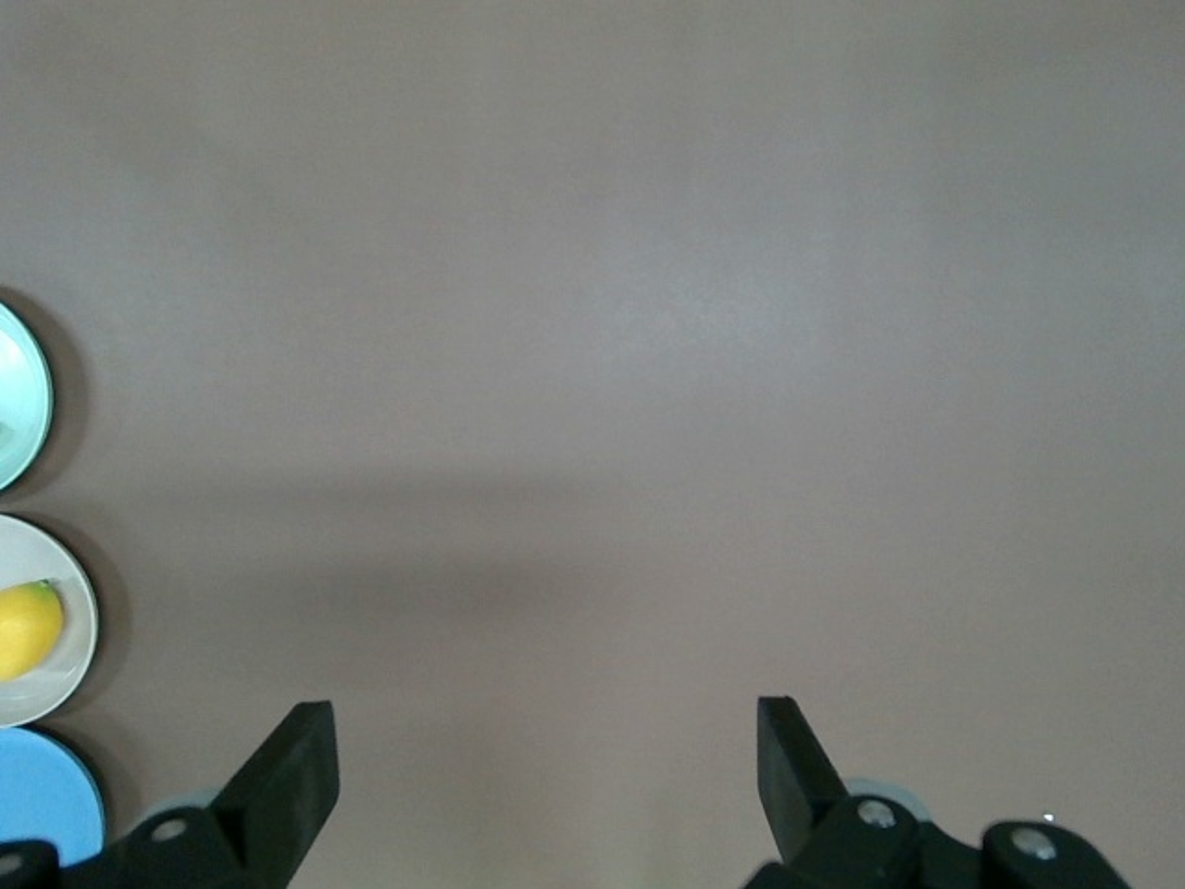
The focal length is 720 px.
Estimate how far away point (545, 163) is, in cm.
58.4
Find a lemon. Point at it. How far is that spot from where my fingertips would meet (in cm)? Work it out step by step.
Where the fingertips would meet: at (550, 708), depth ≈ 16.4 cm
Lemon: at (23, 632), depth ≈ 59.5 cm
Ahead = object depth − fingertip depth = 59.5 − 16.4 = 43.1 cm
Right of the fingertips ≈ -47.1 cm
Down from the fingertips ≈ 9.5 cm
Straight-line distance = √(ahead² + right² + down²) = √(43.1² + (-47.1)² + 9.5²) = 64.5 cm
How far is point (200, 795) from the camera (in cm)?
65.0
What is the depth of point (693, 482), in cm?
61.5
